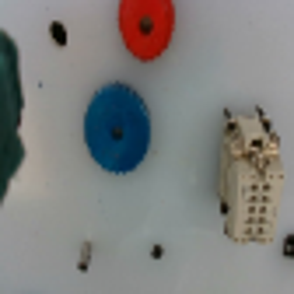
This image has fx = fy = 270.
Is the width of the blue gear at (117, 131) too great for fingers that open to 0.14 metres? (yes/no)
no
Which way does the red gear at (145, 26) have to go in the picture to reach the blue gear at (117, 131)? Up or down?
down
